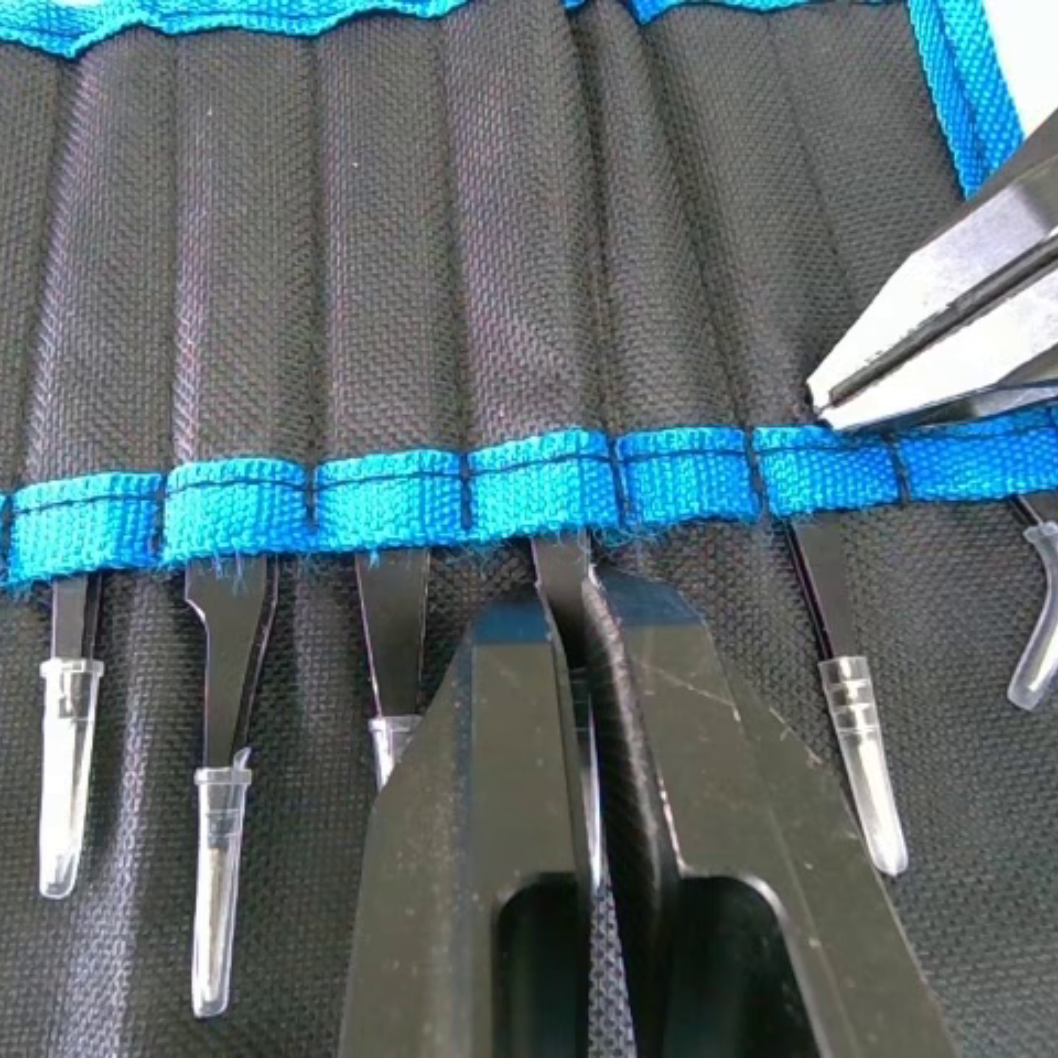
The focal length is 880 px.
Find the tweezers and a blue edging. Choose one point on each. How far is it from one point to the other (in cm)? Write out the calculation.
Tweezers: at (1052, 292), depth ≈ 9.3 cm
Blue edging: at (567, 479), depth ≈ 10.5 cm
Gap in the image plane ≈ 5.5 cm
Depth gap = 10.5 - 9.3 = 1.2 cm
Distance = √(gap in the image plane² + depth gap²) = √(5.5² + 1.2²) = 5.6 cm
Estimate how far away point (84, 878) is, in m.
0.096
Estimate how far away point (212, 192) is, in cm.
12.2
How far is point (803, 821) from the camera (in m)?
0.061
